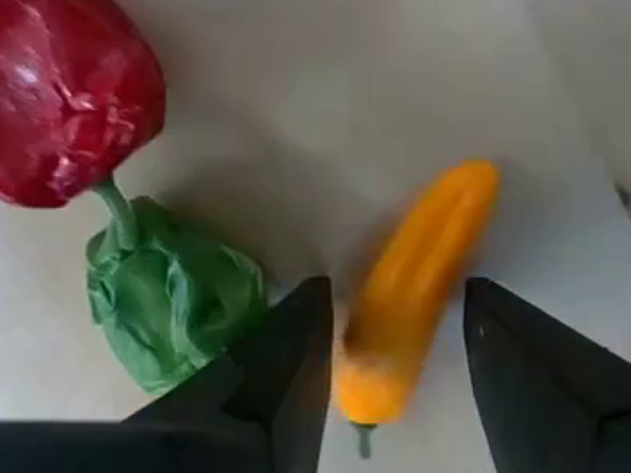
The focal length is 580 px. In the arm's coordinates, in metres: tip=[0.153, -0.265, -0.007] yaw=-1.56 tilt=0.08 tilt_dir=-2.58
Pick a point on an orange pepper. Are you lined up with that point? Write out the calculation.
Orange pepper: at (413, 283)
Spot straight below the gripper: (405, 308)
Error right in the picture ≈ 0.000 m
Error up in the picture ≈ 0.007 m
Picture right, in the arm's axes = (cos(yaw), sin(yaw)) = (cos(-1.56), sin(-1.56)) = (0.011, -1.000)
Picture up, in the arm's axes = (-sin(yaw), cos(yaw)) = (1.000, 0.011)
Move = error right × picture right + error up × picture up = 0.000 × (0.011, -1.000) + 0.007 × (1.000, 0.011) = (0.007, 0.000) m
New position = tip + move = (0.153, -0.265) + (0.007, 0.000) = (0.160, -0.265) m
Distance to move = √(0.007² + 0.000²) = 0.007 m
Lined up (within 0.02 m)? 0.007 < 0.02, so yes
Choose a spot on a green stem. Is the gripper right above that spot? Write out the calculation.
Green stem: at (114, 205)
Spot straight below the gripper: (405, 308)
Error right in the picture ≈ -0.047 m
Error up in the picture ≈ 0.027 m
Picture right, in the arm's axes = (cos(yaw), sin(yaw)) = (cos(-1.56), sin(-1.56)) = (0.011, -1.000)
Picture up, in the arm's axes = (-sin(yaw), cos(yaw)) = (1.000, 0.011)
Move = error right × picture right + error up × picture up = -0.047 × (0.011, -1.000) + 0.027 × (1.000, 0.011) = (0.026, 0.047) m
New position = tip + move = (0.153, -0.265) + (0.026, 0.047) = (0.179, -0.218) m
Distance to move = √(0.026² + 0.047²) = 0.054 m
Lined up (within 0.02 m)? 0.054 ≥ 0.02, so no
